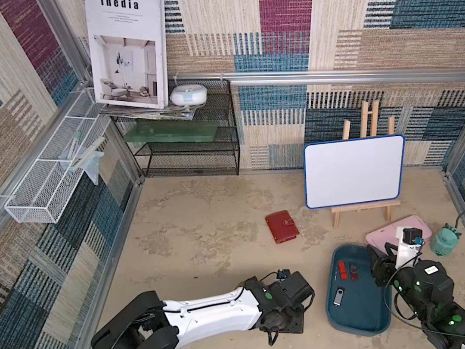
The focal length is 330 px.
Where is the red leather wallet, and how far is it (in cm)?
(284, 230), 105.8 cm
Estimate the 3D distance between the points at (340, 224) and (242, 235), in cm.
32.3
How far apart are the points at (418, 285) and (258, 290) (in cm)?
30.1
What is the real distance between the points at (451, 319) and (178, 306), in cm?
48.4
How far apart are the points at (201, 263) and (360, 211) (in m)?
0.526
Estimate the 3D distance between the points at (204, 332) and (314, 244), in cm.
57.8
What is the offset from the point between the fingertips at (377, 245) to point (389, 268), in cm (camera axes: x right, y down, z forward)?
-0.2, 3.7, -10.1
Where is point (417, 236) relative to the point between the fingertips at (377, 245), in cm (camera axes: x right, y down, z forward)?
4.5, -3.6, -13.1
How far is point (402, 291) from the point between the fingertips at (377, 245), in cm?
14.9
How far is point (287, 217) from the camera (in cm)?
108.6
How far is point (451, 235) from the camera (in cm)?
94.0
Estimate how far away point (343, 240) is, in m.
1.039
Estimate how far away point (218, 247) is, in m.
1.025
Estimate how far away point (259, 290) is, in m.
0.632
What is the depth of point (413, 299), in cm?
65.5
